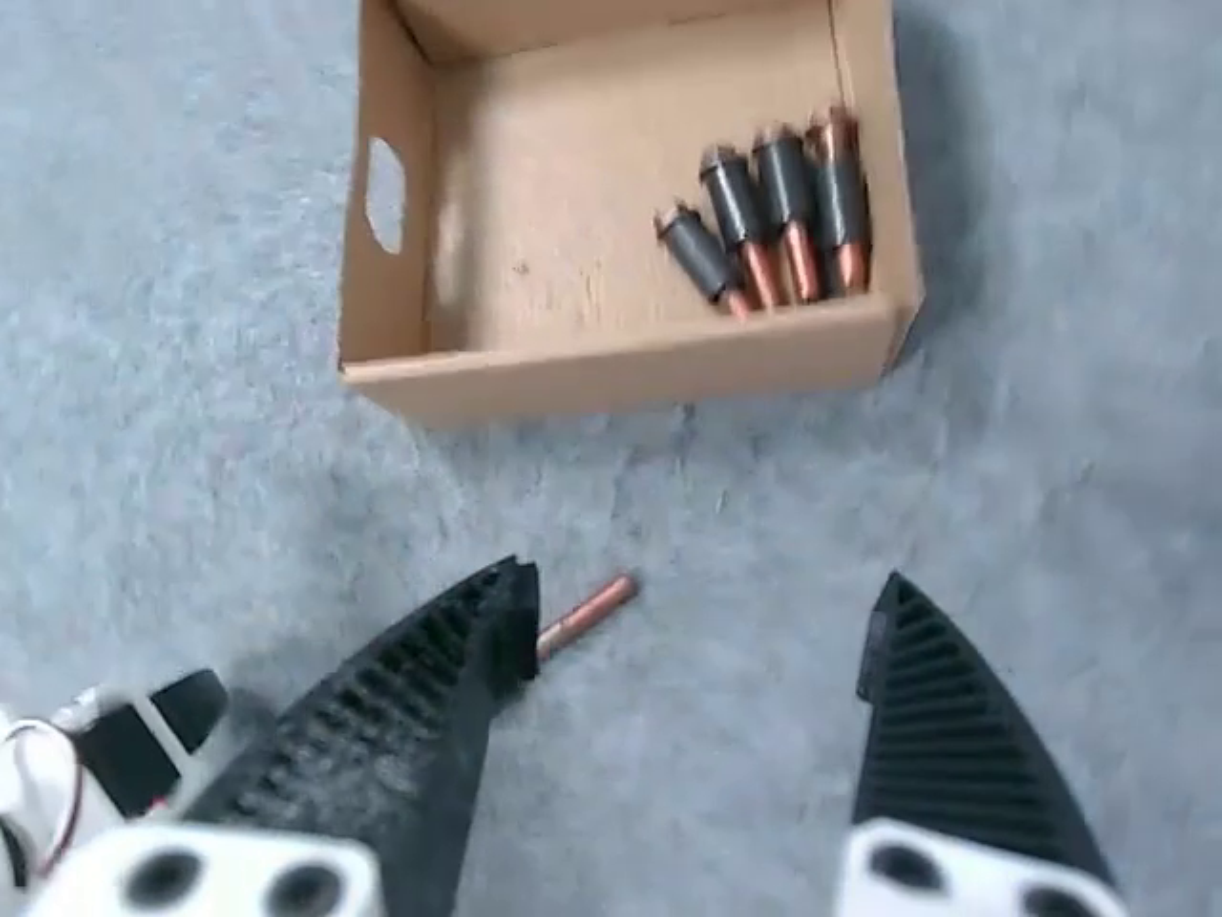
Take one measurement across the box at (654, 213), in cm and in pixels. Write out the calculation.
Actual span ≈ 20.1 cm
Edge pixels: (348, 213), (911, 213)
Span in pixels = 911 - 348 = 563 px
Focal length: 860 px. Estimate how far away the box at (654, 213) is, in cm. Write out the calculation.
Distance from the camera = focal length * actual span / span in pixels = 860 * 20.1 / 563 = 30.7 cm
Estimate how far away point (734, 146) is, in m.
0.347
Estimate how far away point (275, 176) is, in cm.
41.5
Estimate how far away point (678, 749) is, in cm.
30.0
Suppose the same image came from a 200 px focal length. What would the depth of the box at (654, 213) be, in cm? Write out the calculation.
Distance from the camera = focal length * actual span / span in pixels = 200 * 20.1 / 563 = 7.1 cm
